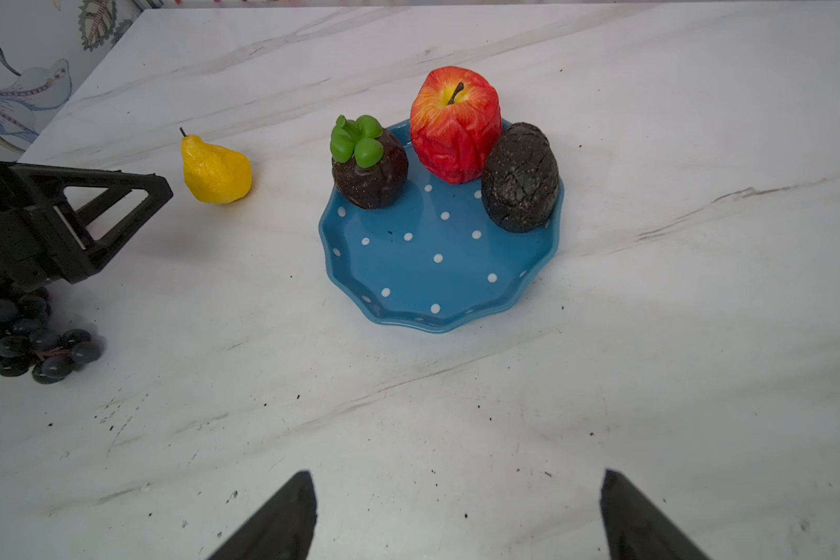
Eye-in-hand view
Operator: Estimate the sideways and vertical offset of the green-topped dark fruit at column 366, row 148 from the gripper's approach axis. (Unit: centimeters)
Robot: left: 7 cm and up: 7 cm
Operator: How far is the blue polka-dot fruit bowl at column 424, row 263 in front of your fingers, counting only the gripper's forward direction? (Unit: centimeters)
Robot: 20 cm
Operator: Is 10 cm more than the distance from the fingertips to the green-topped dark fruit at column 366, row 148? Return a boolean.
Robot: false
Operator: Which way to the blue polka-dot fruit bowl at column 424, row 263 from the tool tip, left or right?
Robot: left
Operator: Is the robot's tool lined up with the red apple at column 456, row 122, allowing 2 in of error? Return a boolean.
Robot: false
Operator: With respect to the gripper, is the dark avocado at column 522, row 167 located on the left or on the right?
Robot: right
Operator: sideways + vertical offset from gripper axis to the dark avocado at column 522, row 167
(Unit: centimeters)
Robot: right: 4 cm and up: 6 cm
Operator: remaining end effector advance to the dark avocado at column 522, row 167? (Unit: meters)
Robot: 0.18 m
